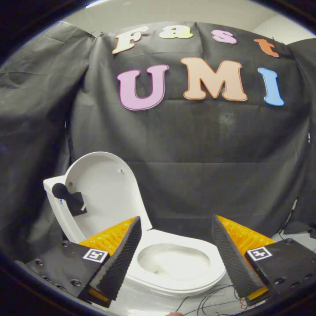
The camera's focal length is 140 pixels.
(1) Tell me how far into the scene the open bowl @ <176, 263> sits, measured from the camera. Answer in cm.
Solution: 41.0 centimeters
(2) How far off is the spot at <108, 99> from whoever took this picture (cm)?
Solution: 76.5 centimeters
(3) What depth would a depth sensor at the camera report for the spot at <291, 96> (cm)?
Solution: 52.7 centimeters
